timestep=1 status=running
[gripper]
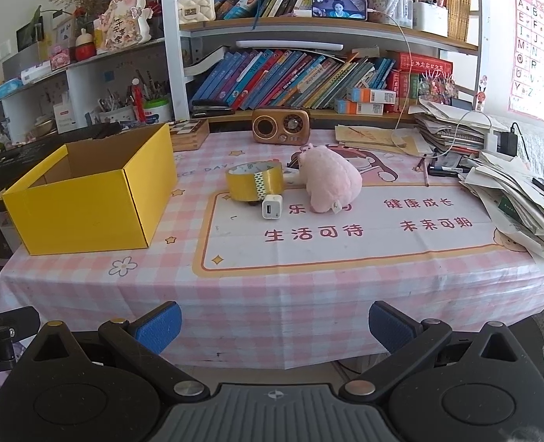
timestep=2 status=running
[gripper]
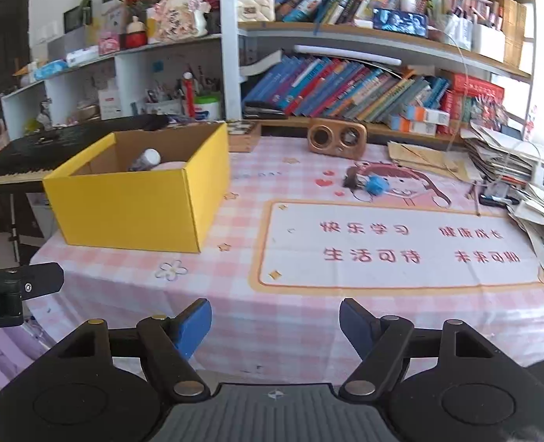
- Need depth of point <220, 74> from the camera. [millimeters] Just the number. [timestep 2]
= 959
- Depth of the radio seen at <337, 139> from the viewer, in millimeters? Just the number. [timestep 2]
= 637
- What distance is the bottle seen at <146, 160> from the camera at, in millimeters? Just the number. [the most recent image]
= 476
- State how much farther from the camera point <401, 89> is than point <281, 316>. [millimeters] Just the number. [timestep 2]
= 442
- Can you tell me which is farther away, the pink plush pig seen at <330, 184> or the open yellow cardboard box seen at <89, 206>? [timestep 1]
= pink plush pig
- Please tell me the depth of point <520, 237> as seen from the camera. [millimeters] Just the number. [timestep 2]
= 389
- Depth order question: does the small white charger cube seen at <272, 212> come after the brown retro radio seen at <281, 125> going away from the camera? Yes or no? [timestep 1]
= No
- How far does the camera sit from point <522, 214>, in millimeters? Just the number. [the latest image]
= 396
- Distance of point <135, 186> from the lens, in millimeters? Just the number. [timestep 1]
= 336
